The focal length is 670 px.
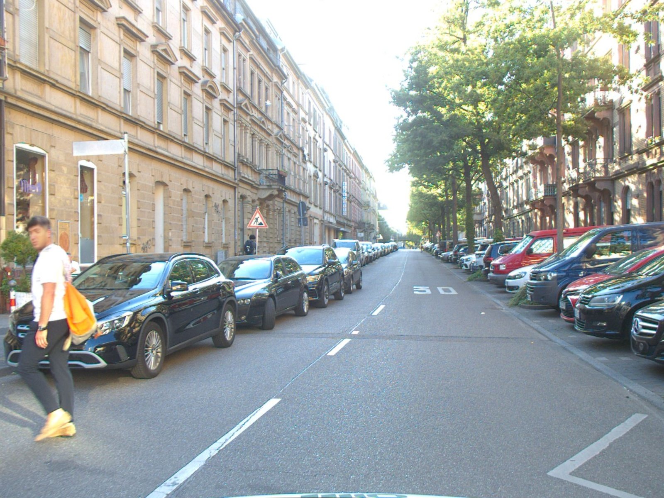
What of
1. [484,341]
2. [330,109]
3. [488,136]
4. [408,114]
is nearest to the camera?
[484,341]

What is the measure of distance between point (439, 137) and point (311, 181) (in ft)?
113

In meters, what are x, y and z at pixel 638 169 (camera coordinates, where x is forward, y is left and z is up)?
(31.91, -14.44, 3.56)

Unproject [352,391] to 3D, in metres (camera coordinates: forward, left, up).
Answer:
(7.38, -0.23, -1.49)

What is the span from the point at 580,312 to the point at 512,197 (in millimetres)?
64714

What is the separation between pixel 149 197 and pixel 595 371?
17.9 meters

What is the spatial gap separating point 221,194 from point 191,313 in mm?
23468

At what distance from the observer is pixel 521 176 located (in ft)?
218

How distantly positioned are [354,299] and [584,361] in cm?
1156

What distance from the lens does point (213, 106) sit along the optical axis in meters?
31.0

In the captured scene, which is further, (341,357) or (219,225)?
(219,225)

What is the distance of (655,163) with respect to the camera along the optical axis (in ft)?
97.3

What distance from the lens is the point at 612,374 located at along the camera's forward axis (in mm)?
8565

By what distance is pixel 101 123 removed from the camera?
19.7 metres

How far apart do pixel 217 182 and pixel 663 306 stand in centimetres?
2549

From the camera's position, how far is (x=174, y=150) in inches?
1020

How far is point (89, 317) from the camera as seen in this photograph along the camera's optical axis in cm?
549

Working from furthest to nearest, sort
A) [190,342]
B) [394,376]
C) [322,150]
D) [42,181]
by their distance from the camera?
[322,150], [42,181], [190,342], [394,376]

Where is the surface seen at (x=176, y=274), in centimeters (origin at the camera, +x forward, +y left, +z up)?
(952, 223, -34)

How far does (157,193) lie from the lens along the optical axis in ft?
83.5

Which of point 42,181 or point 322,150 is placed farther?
point 322,150

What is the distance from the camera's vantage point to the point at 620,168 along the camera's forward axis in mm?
34931

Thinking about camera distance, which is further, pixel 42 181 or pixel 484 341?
pixel 42 181
